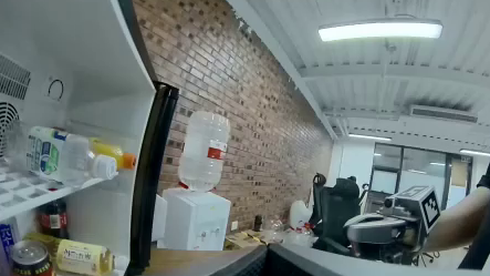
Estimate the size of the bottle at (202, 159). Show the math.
Actual size ≈ 44.2 cm
Edge pixels: (196, 189), (212, 113)
Apparent size = √((212 − 196)² + (189 − 113)²) = 78 px
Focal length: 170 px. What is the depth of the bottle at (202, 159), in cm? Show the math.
Distance from the camera = focal length × actual size / apparent size = 170 × 44.2 / 78 = 96.3 cm
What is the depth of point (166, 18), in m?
0.852
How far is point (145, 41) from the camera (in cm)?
79.6
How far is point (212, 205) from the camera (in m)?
0.890
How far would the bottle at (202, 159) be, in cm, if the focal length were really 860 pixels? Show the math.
Distance from the camera = focal length × actual size / apparent size = 860 × 44.2 / 78 = 487.3 cm
